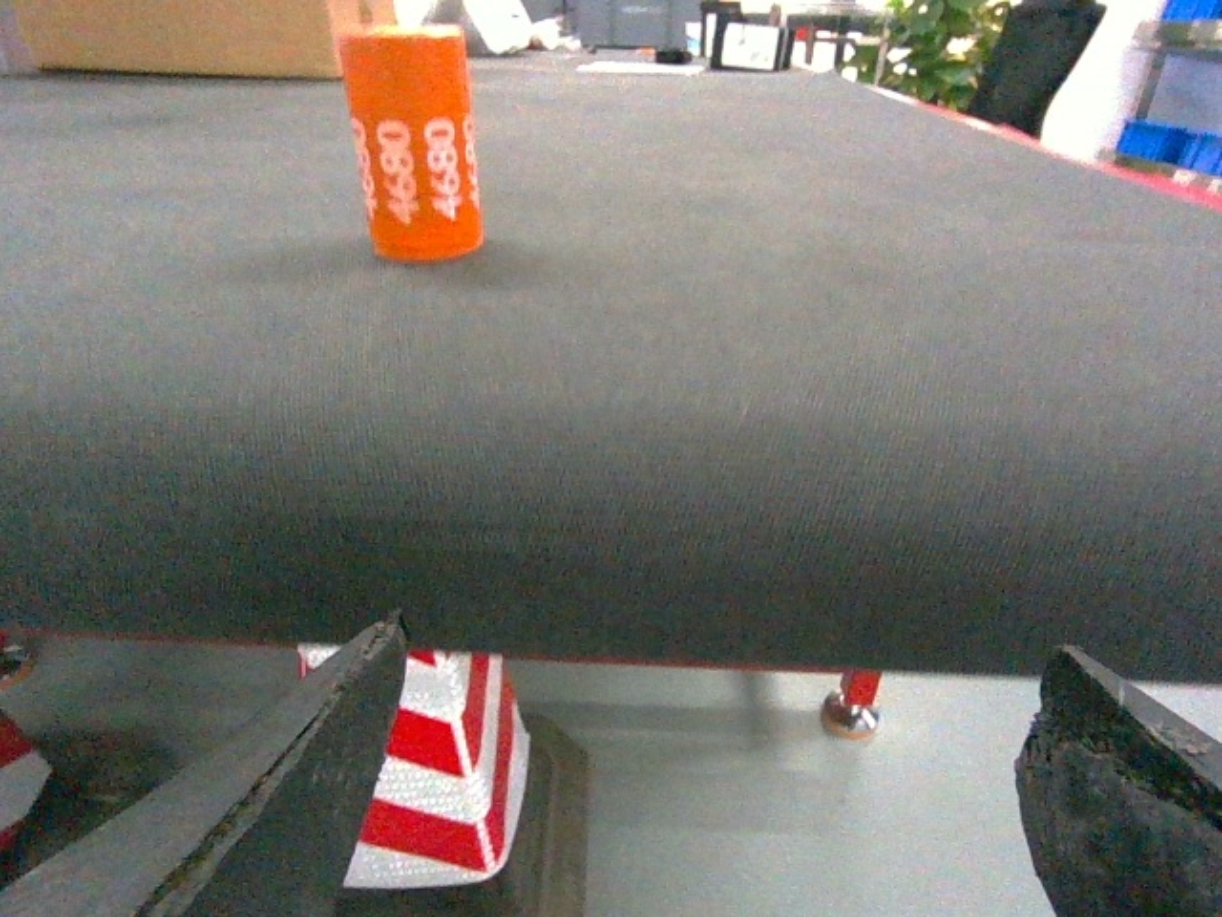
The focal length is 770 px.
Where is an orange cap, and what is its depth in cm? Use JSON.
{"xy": [405, 75], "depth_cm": 27.0}
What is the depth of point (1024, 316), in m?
0.274
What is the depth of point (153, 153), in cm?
51.9
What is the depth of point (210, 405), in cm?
21.5
